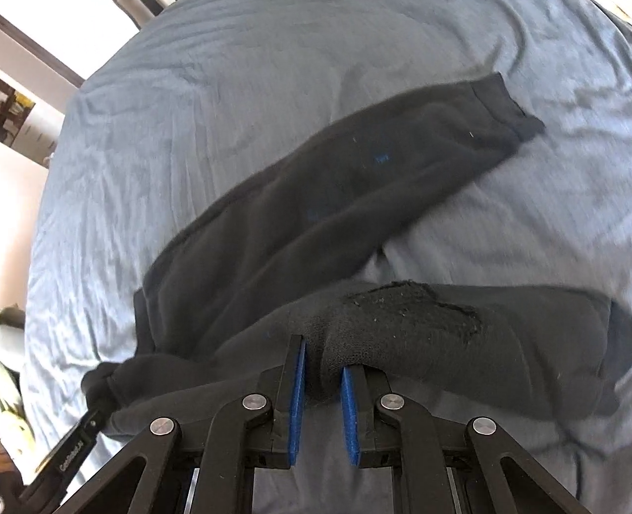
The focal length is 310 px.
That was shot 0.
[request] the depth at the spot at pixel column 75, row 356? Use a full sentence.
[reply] The camera is separated from the spot at pixel column 75, row 356 by 42.7 centimetres.
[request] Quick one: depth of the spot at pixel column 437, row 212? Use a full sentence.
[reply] The spot at pixel column 437, row 212 appears at a camera distance of 26.6 centimetres.
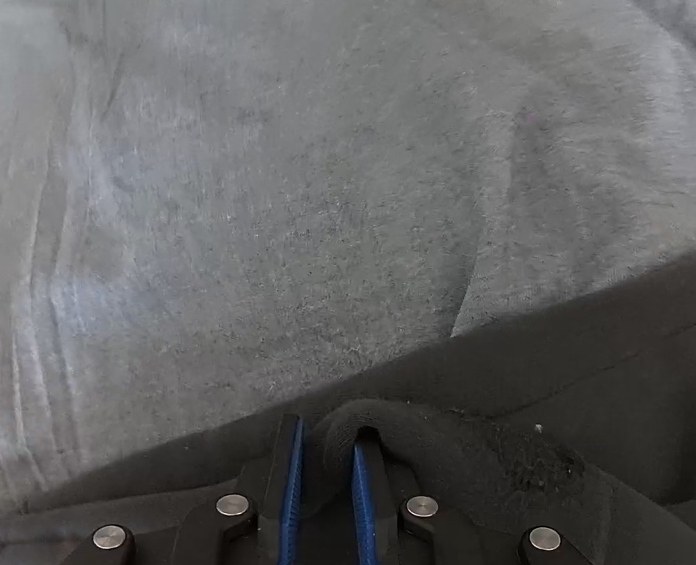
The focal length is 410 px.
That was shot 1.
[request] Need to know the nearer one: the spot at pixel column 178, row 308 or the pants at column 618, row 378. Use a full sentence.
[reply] Of the pants at column 618, row 378 and the spot at pixel column 178, row 308, the one nearer the lens is the pants at column 618, row 378.
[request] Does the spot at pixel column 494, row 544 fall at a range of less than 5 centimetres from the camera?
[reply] No.
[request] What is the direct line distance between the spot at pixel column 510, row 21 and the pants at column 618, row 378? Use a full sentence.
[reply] The distance of the spot at pixel column 510, row 21 from the pants at column 618, row 378 is about 17.8 centimetres.
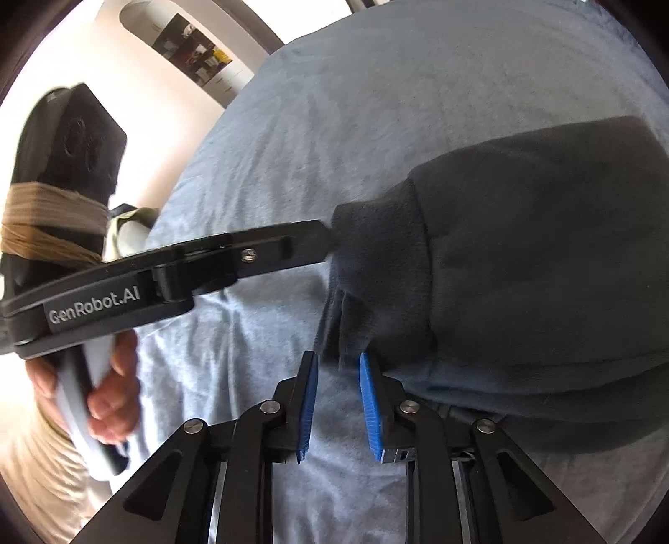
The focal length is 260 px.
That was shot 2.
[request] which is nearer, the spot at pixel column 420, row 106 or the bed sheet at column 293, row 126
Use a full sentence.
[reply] In the comparison between the spot at pixel column 420, row 106 and the bed sheet at column 293, row 126, the closer to the camera is the spot at pixel column 420, row 106.
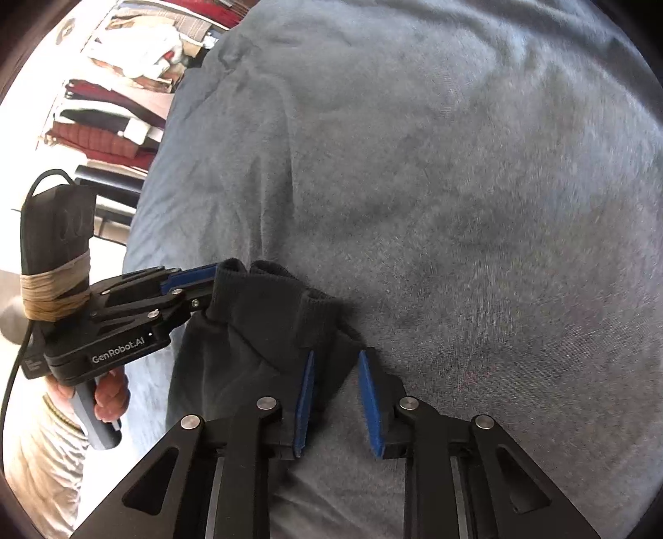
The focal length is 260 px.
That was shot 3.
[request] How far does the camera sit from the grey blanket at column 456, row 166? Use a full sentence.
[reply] The distance between the lens and the grey blanket at column 456, row 166 is 9.3 centimetres.
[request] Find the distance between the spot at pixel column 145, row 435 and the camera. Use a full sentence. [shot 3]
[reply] Relative to the camera, the spot at pixel column 145, row 435 sits at a depth of 42.8 centimetres.
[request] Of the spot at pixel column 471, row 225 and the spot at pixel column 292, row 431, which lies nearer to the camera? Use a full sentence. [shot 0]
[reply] When the spot at pixel column 471, row 225 and the spot at pixel column 292, row 431 are compared by distance to the camera, the closer is the spot at pixel column 292, row 431.
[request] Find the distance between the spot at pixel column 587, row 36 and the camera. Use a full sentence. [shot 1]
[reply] The camera's distance to the spot at pixel column 587, row 36 comes out to 16.3 centimetres.
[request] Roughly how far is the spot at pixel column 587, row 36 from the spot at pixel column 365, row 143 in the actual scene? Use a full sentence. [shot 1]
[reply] The 3D distance between the spot at pixel column 587, row 36 and the spot at pixel column 365, row 143 comes to 14.6 centimetres.
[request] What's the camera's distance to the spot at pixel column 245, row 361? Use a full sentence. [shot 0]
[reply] The depth of the spot at pixel column 245, row 361 is 19.3 centimetres.
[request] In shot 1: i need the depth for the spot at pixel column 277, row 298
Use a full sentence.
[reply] Seen from the camera, the spot at pixel column 277, row 298 lies at a depth of 14.3 centimetres.
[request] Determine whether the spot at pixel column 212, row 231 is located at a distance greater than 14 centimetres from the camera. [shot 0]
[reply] Yes.
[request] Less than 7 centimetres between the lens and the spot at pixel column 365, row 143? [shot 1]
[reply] No.
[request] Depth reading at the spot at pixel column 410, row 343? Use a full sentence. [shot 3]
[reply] Looking through the camera, the spot at pixel column 410, row 343 is about 10.0 centimetres away.
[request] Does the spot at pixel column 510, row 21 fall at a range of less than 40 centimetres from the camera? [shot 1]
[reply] Yes.
